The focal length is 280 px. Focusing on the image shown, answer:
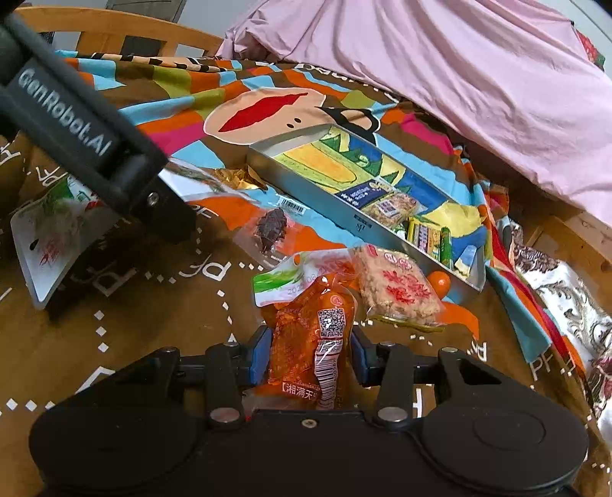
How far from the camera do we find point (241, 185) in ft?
1.07

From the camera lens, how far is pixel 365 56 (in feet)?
2.17

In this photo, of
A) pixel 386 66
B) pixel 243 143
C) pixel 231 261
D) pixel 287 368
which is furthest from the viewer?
pixel 386 66

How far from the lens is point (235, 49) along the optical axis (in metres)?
0.71

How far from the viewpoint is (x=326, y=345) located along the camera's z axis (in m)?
0.12

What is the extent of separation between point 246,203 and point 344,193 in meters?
0.17

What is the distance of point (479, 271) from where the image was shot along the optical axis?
0.35 m

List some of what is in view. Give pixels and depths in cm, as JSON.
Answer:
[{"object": "orange snack packet", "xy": [306, 340], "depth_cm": 12.6}]

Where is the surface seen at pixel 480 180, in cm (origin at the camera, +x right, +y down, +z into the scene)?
(45.5, -22.1, 64.1)

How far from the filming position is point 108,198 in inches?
2.11

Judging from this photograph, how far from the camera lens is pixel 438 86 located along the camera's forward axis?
605 mm

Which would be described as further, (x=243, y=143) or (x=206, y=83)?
(x=206, y=83)

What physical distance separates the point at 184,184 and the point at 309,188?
0.778ft

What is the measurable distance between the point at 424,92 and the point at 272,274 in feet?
2.36

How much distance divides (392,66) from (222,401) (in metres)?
0.88

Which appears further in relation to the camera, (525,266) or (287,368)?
(525,266)

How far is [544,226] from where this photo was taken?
590 mm

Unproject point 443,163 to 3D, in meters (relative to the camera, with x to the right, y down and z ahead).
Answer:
(0.300, -0.225, 0.564)
